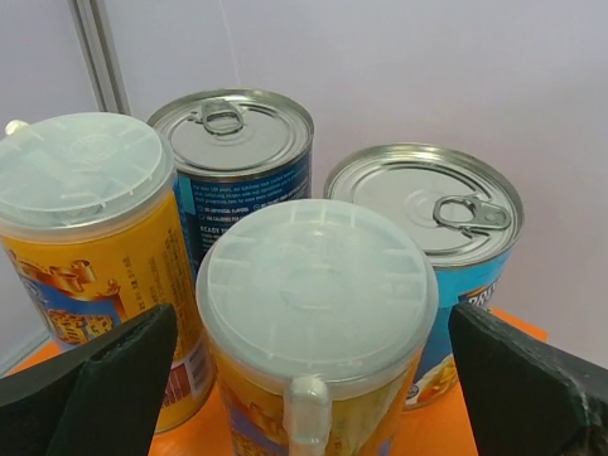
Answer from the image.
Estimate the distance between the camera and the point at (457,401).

About 0.254 m.

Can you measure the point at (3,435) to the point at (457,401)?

About 0.232 m.

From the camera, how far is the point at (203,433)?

About 0.241 m.

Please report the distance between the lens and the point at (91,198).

About 0.154 m.

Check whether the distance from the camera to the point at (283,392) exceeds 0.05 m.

Yes.

